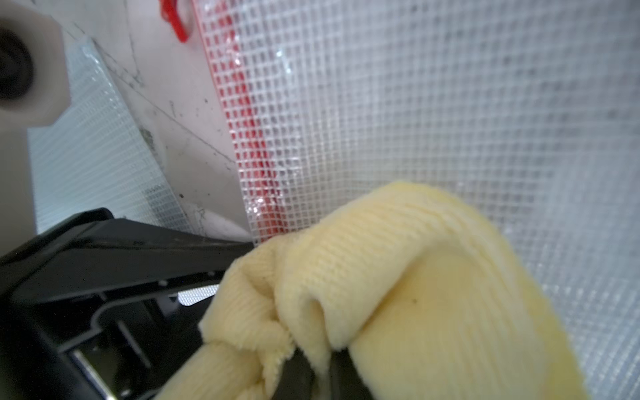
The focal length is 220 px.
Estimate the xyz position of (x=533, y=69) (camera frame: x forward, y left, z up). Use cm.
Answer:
(5.6, -5.4, 3.0)

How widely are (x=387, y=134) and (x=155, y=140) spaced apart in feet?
0.36

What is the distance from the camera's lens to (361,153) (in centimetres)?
7.6

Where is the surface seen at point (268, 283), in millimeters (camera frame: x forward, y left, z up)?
(84, 18, -30)

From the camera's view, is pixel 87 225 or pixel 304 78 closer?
pixel 304 78

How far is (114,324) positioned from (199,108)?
0.08m

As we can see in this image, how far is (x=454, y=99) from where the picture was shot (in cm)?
6.3

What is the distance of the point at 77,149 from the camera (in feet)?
0.43

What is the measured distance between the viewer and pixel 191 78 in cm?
9.0

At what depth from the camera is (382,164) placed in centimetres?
7.5

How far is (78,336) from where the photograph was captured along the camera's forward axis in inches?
2.64

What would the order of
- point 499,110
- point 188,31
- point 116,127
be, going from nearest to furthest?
point 499,110 → point 188,31 → point 116,127

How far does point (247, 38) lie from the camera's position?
0.07m

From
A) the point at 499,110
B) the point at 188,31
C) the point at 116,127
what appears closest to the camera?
the point at 499,110

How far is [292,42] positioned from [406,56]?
1.37 inches

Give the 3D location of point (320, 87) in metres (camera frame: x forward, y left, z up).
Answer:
(0.073, -0.001, 0.033)

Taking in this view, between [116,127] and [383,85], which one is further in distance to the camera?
[116,127]

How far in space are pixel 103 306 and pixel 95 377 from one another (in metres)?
0.02

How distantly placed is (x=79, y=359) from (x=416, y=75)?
0.419 feet

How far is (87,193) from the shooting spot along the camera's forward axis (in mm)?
145

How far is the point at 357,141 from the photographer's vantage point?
0.07 m

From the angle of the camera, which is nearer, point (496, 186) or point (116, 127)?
point (496, 186)
